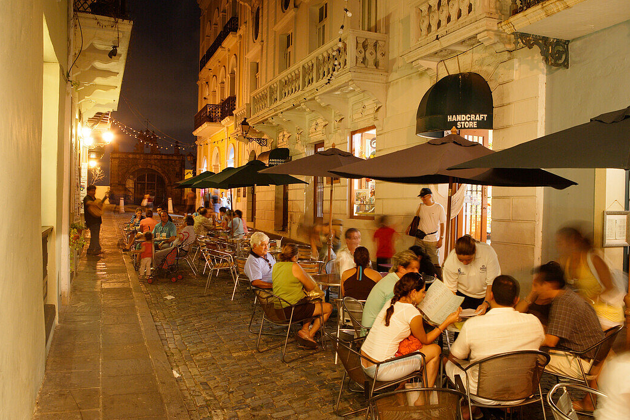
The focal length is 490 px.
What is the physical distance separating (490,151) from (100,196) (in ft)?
165

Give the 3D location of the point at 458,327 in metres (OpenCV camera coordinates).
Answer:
(1.27, 1.04, 4.32)

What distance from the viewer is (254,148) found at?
2259cm

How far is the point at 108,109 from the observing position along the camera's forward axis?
1769 centimetres

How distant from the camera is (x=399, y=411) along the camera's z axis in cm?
278

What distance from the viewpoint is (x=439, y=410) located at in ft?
9.35

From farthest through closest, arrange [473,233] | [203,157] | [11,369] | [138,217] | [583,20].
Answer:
[203,157] → [138,217] → [473,233] → [583,20] → [11,369]

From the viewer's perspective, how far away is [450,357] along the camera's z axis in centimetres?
388

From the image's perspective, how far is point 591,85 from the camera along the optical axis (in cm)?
734

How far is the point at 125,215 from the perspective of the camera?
39.5m

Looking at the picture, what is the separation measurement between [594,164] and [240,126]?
62.6ft

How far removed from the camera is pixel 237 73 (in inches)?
978

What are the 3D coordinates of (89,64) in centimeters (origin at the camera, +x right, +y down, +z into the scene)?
(-527, -342, 1134)

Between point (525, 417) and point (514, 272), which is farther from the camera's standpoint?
point (514, 272)

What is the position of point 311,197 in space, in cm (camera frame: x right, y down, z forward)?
(-11, -45, 1683)

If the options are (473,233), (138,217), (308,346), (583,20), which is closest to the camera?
(308,346)

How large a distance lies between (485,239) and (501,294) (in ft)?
22.2

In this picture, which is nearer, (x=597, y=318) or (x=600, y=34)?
(x=597, y=318)

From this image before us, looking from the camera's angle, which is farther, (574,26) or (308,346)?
(574,26)

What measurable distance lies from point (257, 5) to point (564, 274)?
2014cm

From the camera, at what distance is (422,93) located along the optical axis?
35.6 ft

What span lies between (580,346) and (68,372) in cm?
484

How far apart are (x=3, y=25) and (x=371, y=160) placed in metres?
4.28
